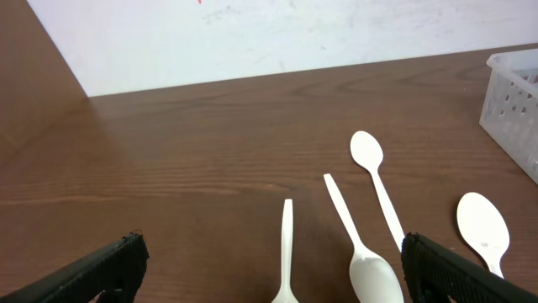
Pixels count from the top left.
Q: lateral offset of the container @ (508, 118) from the end effector's fingertips.
[1] right 266 millimetres [2] left 266 millimetres
Answer: 1
Robot, how far forward along the tool axis is the white spoon @ (366, 152) from your fingertips?
[1] 241 millimetres [2] 497 millimetres
Answer: 1
How much farther forward along the gripper's pointing direction is the white handle @ (387, 209) than the fingertips?
[1] 158 millimetres [2] 704 millimetres [3] 334 millimetres
Answer: 1
